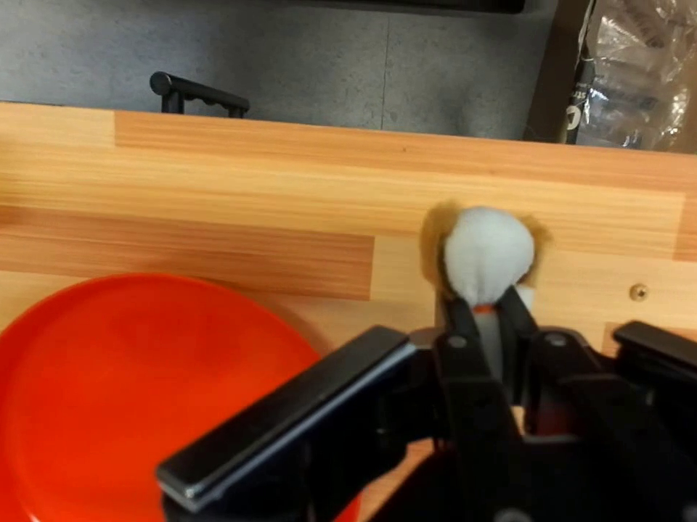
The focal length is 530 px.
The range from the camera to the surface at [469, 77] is seventy-seven centimetres.
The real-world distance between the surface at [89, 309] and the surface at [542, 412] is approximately twenty-two centimetres.
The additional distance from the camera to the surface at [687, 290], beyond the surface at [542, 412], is eleven centimetres.
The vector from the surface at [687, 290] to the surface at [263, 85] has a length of sixty-nine centimetres.
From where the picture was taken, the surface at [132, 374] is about twenty-six centimetres away.
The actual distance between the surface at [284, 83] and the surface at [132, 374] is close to sixty-two centimetres.
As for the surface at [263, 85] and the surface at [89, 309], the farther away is the surface at [263, 85].
